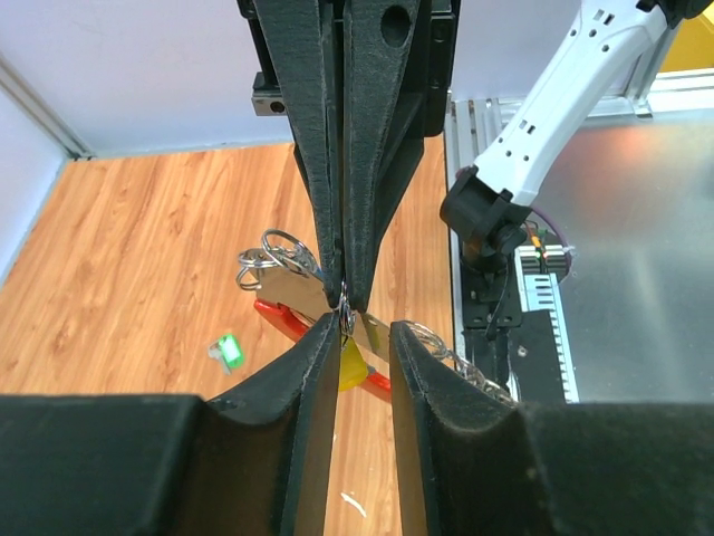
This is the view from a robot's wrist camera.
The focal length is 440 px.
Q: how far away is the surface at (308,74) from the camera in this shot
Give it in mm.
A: About 120 millimeters.
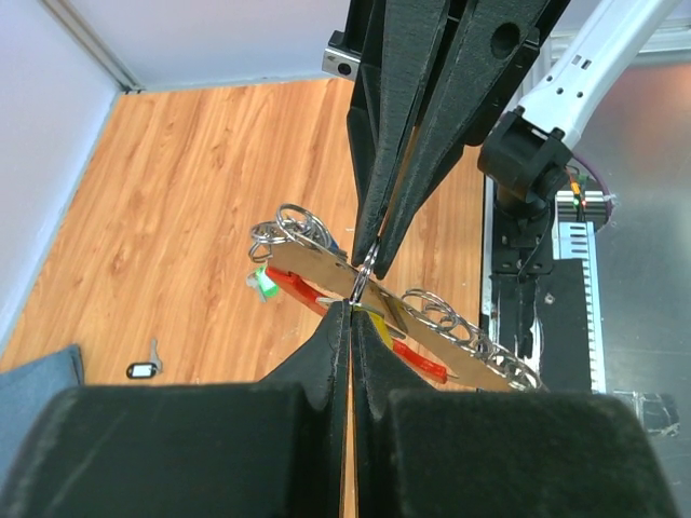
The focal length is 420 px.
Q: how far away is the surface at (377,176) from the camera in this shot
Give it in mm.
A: About 135 millimeters.
